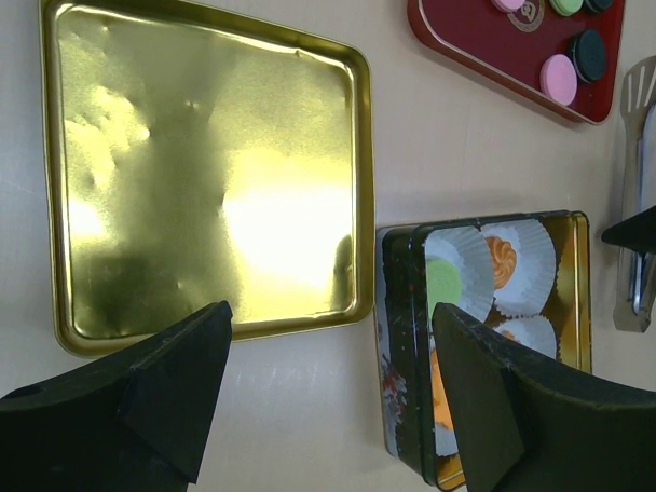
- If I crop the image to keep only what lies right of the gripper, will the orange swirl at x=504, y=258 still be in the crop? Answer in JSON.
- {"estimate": "yes"}
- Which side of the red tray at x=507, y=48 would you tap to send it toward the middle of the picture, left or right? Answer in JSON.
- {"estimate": "right"}
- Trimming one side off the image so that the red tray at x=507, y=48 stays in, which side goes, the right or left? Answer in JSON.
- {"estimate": "left"}
